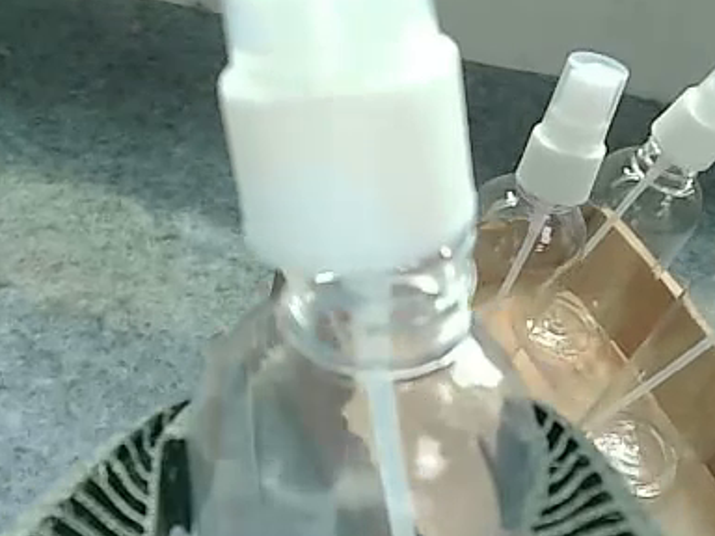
1. Give the depth of the surface at <371, 520> relative to the camera.
9.8 centimeters.
2. The surface at <213, 224> vs the surface at <345, 419>: how much deeper into the scene is the first?
26.4 centimeters.
3. Compute the depth of the surface at <390, 482> in camera coordinates.
9.6 centimeters.
4. Which is farther from the spot the photo was taken from, the surface at <313, 209> or the surface at <202, 15>?
The surface at <202, 15>.
